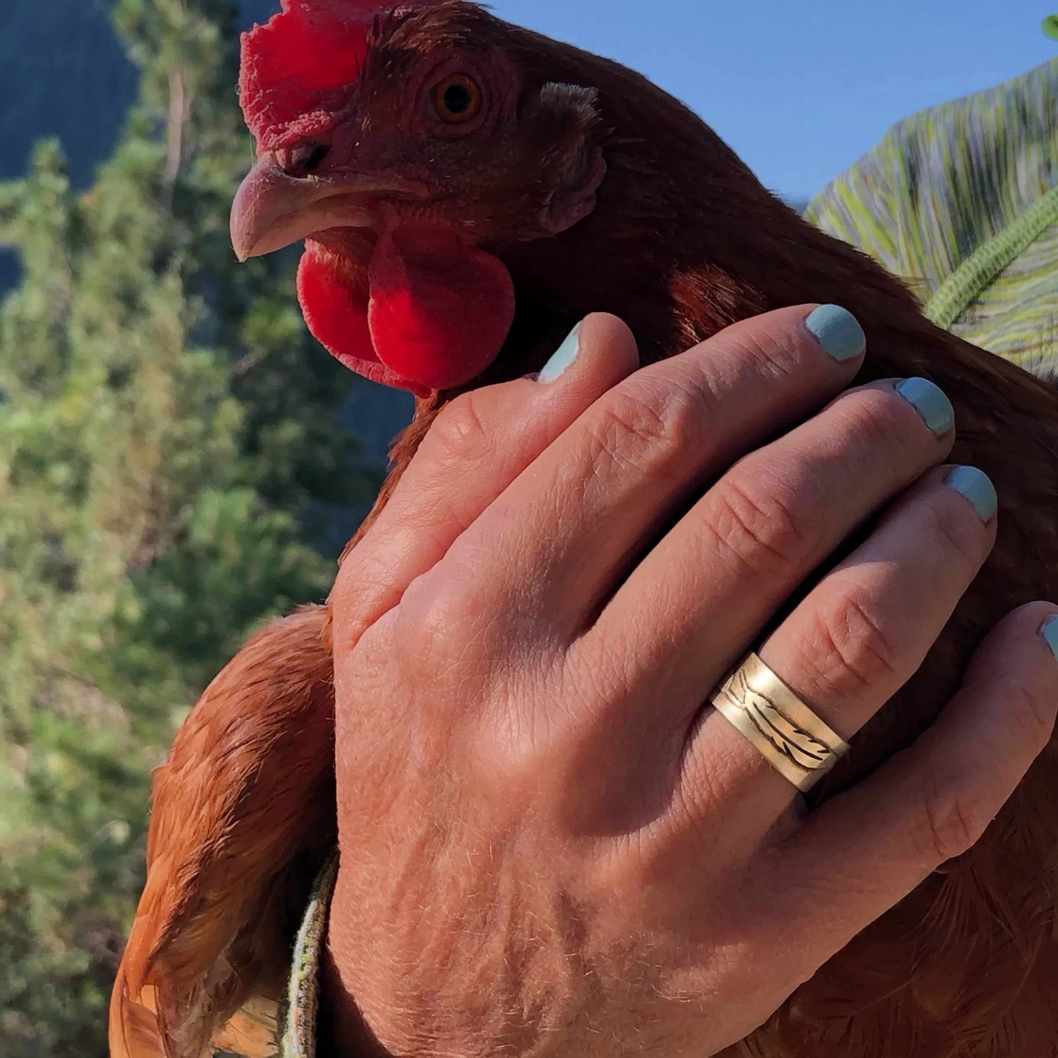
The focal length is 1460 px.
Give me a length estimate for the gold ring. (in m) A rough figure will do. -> Approximately 0.02 metres.
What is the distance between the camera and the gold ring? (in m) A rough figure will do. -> The gold ring sits about 0.21 metres away.
